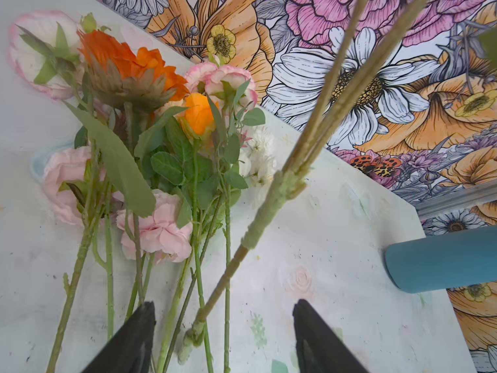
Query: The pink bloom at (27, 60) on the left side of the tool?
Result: Yes.
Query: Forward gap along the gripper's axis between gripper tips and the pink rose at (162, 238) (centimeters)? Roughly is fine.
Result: Roughly 10 centimetres.
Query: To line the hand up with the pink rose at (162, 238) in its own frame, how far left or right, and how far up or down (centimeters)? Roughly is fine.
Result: Left 6 centimetres, then down 4 centimetres.
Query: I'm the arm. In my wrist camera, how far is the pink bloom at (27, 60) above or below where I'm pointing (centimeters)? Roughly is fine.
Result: Up 10 centimetres.
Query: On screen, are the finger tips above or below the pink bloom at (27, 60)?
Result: Below.
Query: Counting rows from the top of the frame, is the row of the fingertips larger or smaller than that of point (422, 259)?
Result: Larger.
